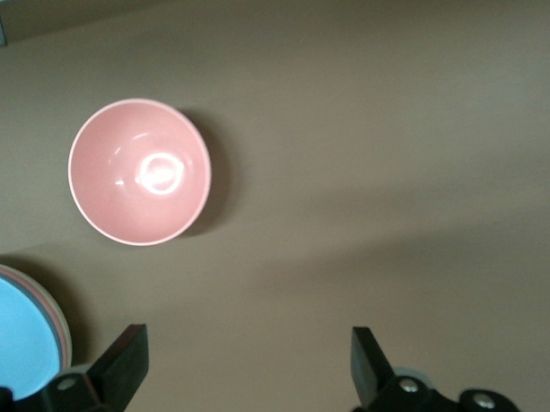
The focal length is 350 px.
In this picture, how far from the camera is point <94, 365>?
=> I'd estimate 4.5 in.
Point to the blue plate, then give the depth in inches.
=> <13, 337>, 15.3 in
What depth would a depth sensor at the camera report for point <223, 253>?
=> It's about 15.0 in away.
